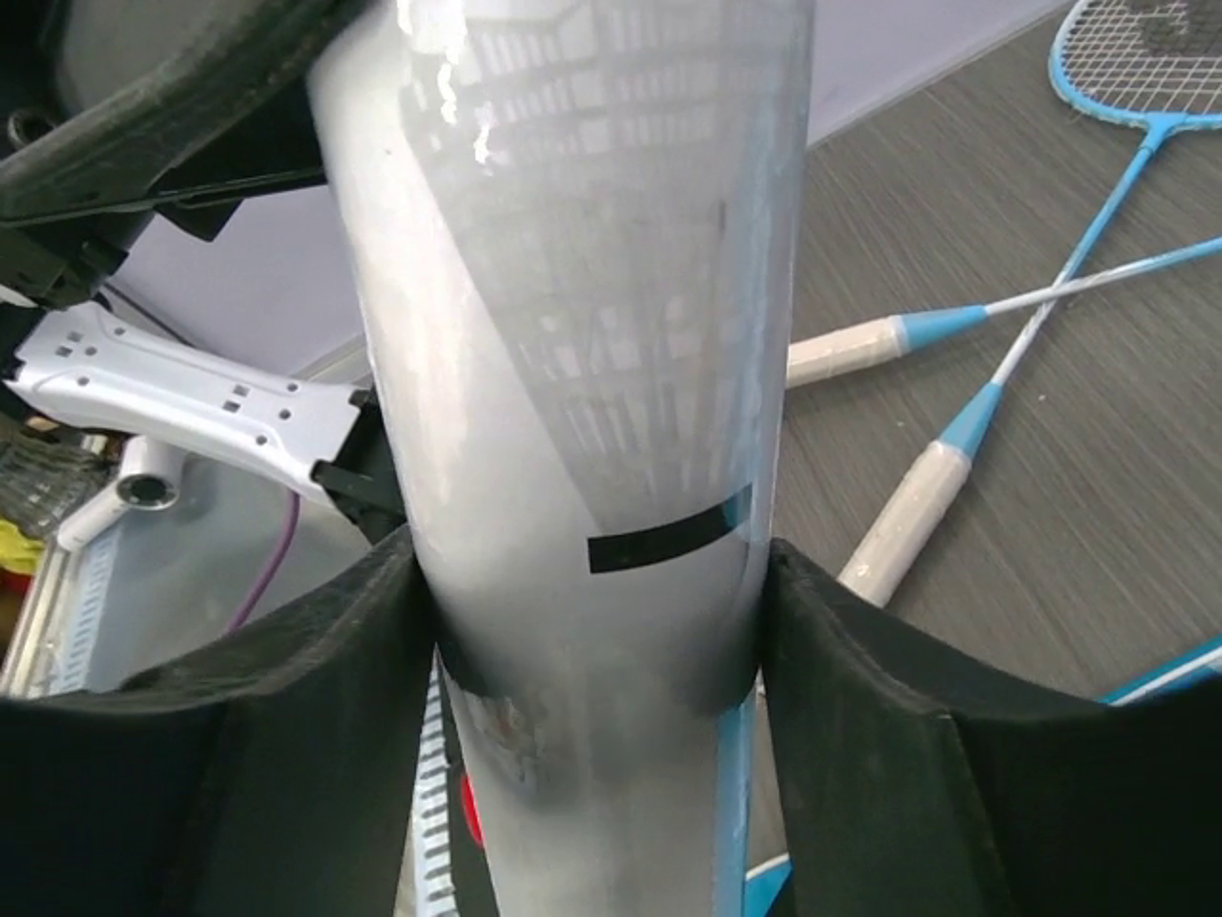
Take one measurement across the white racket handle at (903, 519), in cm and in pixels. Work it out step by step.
Real span ≈ 2.5 cm
Endpoints: (885, 507), (928, 536)
Span in the image = √((928 − 885)² + (536 − 507)²) = 52 px
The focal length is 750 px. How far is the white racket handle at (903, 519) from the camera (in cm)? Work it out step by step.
Distance = focal length × real span / span in the image = 750 × 2.5 / 52 = 36.1 cm
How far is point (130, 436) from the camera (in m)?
0.785
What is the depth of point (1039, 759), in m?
0.044
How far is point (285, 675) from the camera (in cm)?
7.5
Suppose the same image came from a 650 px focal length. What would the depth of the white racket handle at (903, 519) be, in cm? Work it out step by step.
Distance = focal length × real span / span in the image = 650 × 2.5 / 52 = 31.2 cm
